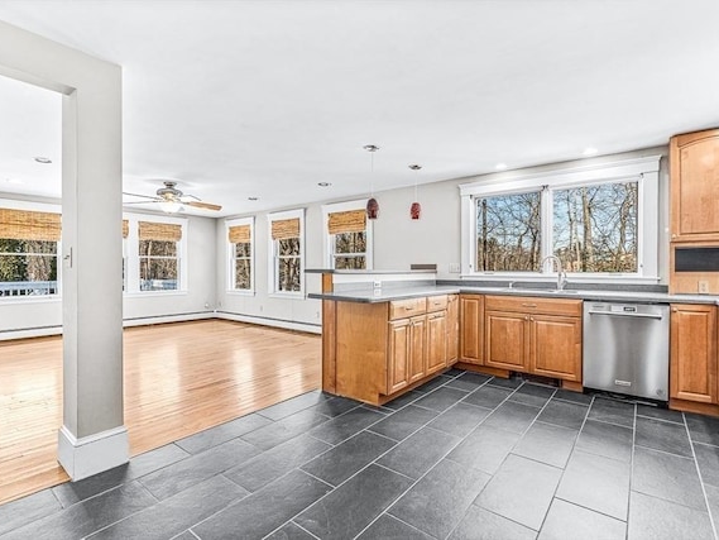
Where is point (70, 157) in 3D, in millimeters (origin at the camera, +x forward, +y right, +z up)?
(2245, -1628, 634)

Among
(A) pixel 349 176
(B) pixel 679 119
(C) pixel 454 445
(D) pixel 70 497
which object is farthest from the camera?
(A) pixel 349 176

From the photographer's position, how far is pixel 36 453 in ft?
8.37

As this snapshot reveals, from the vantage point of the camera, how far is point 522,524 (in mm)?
1754

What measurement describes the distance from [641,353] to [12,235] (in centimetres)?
849

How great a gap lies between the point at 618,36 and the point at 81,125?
2.93 metres

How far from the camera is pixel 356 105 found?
2904 mm

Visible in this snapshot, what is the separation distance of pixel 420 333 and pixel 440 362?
0.54 m

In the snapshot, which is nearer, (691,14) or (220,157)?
(691,14)

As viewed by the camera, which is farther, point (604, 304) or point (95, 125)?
point (604, 304)

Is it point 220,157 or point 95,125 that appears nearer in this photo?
point 95,125

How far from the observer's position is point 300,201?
695 centimetres

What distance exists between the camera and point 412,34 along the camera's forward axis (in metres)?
2.00

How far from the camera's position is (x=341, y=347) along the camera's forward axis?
359 cm

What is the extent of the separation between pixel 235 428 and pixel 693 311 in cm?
369

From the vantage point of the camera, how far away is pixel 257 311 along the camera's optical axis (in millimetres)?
8097

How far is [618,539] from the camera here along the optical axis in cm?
164

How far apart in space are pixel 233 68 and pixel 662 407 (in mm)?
4165

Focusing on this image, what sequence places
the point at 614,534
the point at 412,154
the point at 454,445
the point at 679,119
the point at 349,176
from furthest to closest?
the point at 349,176
the point at 412,154
the point at 679,119
the point at 454,445
the point at 614,534

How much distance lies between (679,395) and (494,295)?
1710 mm

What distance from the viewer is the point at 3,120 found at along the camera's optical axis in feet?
10.8

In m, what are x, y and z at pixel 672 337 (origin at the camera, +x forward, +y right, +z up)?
(3.08, 2.59, -0.55)

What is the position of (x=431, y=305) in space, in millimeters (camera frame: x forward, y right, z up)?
(3780, 716, -350)
